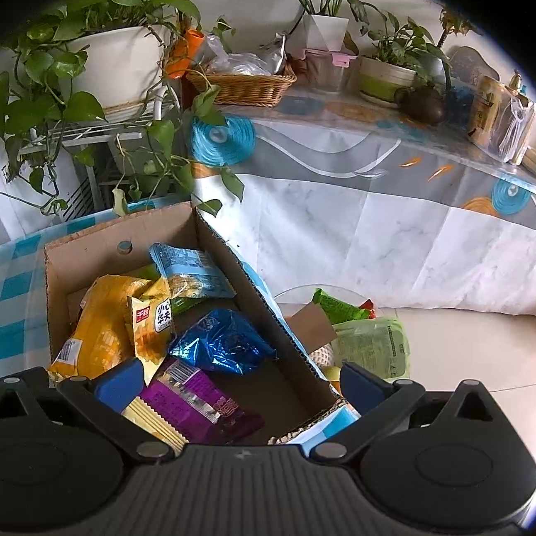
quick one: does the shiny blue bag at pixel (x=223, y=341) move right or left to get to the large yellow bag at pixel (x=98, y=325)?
Left.
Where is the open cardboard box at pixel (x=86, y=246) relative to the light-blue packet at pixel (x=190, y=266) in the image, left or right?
Left.
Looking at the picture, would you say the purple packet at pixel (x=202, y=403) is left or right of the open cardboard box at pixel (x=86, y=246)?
Right.
